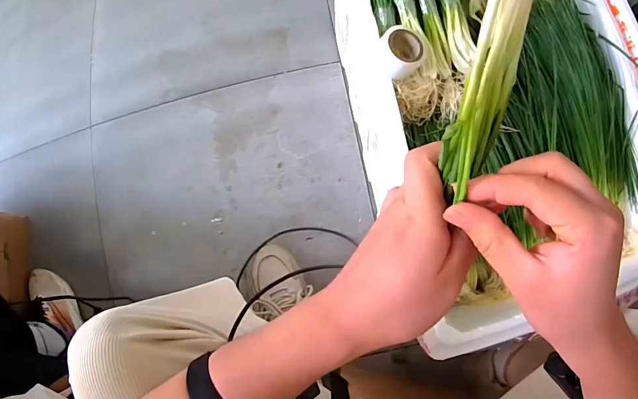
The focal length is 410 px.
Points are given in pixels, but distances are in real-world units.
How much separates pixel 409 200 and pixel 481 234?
5.1cm

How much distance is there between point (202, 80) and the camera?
0.816m

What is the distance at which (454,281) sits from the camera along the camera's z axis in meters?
0.224

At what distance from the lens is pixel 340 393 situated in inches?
18.91

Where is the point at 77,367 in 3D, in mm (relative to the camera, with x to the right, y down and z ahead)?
(-228, 155, 305)

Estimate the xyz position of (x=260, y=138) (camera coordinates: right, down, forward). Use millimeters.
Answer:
(-119, -122, 804)

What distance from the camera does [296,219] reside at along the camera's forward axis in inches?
30.81

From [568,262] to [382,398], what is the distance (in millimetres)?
517

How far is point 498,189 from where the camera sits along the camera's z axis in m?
0.201

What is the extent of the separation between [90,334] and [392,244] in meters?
0.295

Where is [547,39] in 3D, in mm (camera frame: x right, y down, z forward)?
(342, -245, 510)

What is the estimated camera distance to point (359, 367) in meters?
0.690

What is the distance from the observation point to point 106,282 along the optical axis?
79.0 cm

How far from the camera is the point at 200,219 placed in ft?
2.632

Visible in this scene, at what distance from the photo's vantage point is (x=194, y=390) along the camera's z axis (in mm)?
245
